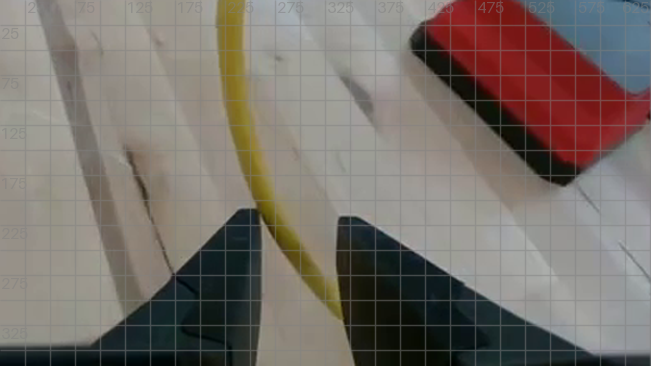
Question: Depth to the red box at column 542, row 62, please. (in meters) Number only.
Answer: 0.271

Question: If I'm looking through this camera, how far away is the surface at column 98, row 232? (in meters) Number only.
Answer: 0.161

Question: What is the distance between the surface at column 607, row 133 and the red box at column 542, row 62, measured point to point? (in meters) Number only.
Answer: 0.045

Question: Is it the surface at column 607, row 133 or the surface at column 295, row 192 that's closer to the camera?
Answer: surface at column 295, row 192

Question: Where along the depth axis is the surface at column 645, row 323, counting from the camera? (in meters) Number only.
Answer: 0.249

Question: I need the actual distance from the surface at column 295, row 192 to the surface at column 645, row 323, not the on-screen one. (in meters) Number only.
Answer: 0.160

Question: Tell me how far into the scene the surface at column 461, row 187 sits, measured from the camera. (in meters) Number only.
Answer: 0.252

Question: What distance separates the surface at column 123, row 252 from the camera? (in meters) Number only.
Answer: 0.161

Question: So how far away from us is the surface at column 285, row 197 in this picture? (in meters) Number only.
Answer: 0.203

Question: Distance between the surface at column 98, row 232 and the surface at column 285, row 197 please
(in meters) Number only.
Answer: 0.071

